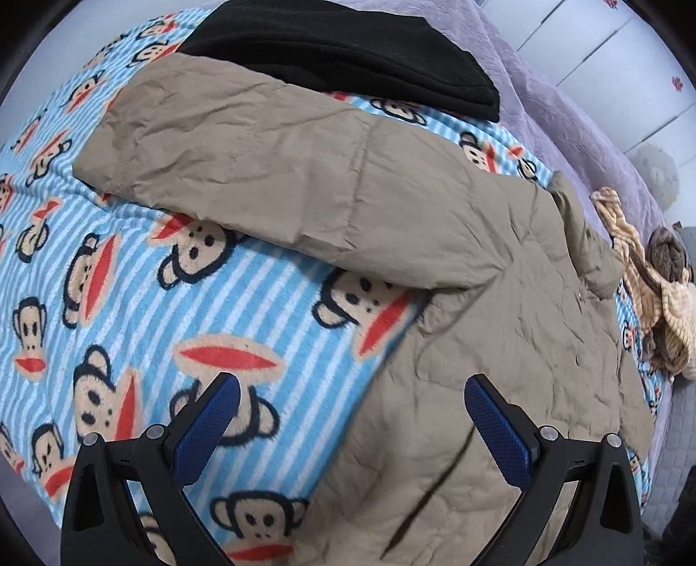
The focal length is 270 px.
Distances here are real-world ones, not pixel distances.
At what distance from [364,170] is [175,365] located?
192 millimetres

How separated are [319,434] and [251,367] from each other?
6.3cm

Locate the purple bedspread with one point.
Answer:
(566, 113)

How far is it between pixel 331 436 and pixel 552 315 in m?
0.268

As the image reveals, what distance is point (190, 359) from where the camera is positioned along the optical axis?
0.147m

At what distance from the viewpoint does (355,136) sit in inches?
7.68

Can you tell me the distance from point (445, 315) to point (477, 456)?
0.114m

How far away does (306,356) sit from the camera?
0.170 metres

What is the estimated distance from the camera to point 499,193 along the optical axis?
0.740 feet

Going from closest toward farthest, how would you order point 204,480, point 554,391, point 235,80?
point 204,480
point 235,80
point 554,391

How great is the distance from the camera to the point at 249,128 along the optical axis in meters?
0.173

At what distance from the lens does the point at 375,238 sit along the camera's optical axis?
6.92 inches

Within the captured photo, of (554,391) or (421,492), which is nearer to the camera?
(421,492)

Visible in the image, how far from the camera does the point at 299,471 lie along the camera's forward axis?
151 millimetres

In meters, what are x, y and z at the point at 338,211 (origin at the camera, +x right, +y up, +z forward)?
(-0.008, 0.058, 0.177)

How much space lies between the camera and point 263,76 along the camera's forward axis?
17.2cm

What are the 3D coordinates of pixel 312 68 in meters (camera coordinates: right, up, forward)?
(-0.038, 0.232, 0.197)
